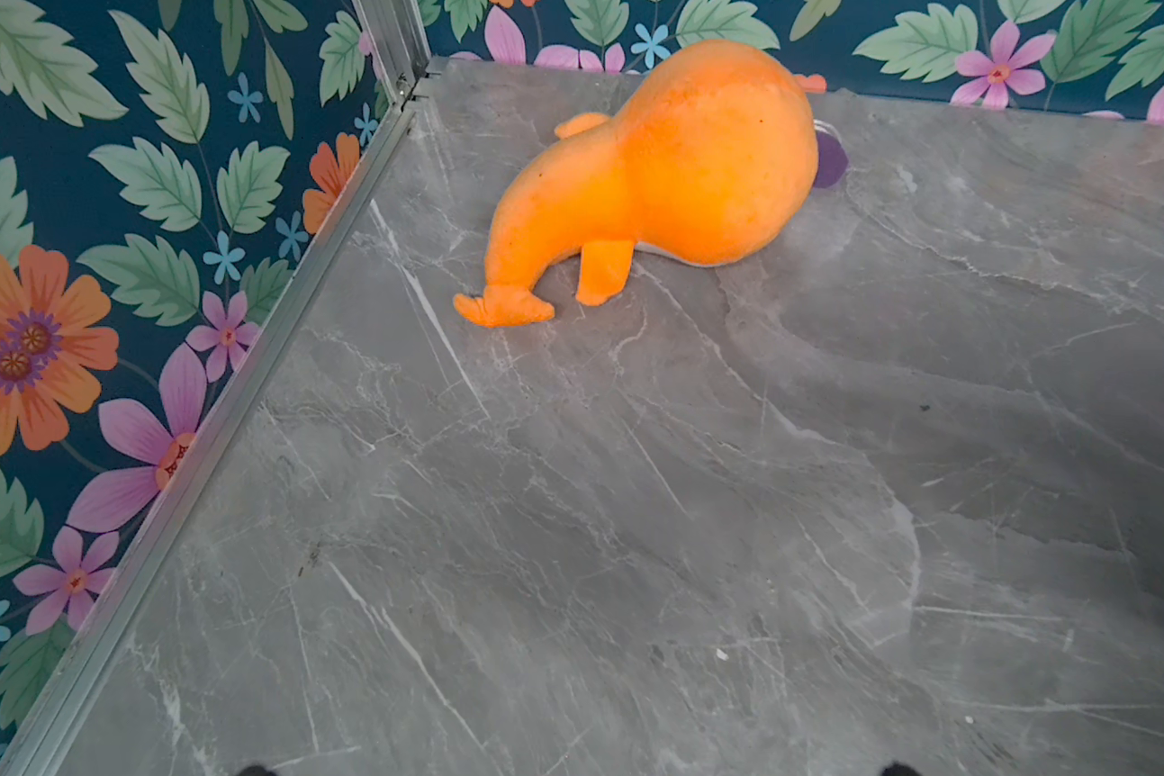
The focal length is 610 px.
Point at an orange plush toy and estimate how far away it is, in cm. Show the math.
Pixel: (683, 177)
Edges: (459, 311), (805, 96)
Apparent size = √((805 − 459)² + (311 − 96)²) = 407 px
True size ≈ 22.6 cm
Depth = focal length × true size / apparent size = 610 × 22.6 / 407 = 33.9 cm
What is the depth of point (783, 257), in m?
0.387
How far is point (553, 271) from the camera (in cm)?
39.9
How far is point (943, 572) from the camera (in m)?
0.293
